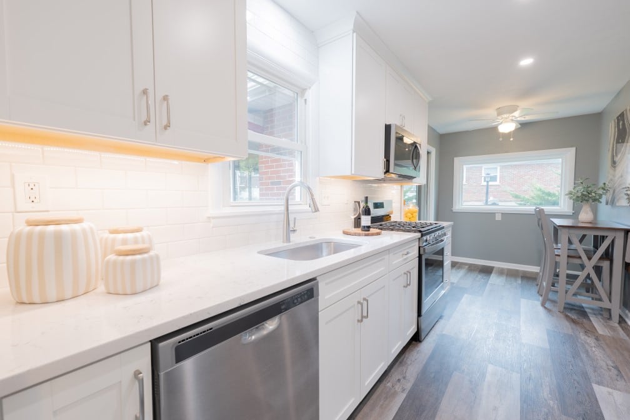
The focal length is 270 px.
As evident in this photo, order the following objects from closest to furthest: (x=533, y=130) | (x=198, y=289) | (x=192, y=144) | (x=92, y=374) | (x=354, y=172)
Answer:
(x=92, y=374)
(x=198, y=289)
(x=192, y=144)
(x=354, y=172)
(x=533, y=130)

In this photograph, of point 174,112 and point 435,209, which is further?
point 435,209

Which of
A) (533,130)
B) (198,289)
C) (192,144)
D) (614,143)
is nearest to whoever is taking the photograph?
(198,289)

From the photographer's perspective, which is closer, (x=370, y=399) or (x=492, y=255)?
(x=370, y=399)

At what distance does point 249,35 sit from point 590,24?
7.94 ft

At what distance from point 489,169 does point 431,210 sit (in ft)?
3.99

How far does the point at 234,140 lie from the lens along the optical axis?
1.20 metres

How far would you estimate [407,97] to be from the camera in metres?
2.80

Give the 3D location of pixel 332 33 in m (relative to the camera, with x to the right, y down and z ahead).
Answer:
(0.13, -1.31, 2.03)

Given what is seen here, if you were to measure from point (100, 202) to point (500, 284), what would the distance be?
4.41m

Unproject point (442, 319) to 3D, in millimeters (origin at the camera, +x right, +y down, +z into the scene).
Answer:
(1244, 1073, 2670)

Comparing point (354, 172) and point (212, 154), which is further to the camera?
point (354, 172)

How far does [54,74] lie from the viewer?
0.72m

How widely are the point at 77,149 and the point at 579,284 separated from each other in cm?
414

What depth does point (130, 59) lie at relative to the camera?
866mm

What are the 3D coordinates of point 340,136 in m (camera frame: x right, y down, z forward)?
(0.19, -0.55, 2.05)

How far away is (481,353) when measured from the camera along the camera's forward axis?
6.89 ft

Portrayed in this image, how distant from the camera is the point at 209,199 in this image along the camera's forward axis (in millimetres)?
1461

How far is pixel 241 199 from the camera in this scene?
5.61 ft

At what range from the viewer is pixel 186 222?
136 cm

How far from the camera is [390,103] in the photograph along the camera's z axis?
2479 mm

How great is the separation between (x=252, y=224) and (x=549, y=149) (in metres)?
4.84

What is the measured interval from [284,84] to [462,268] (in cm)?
414
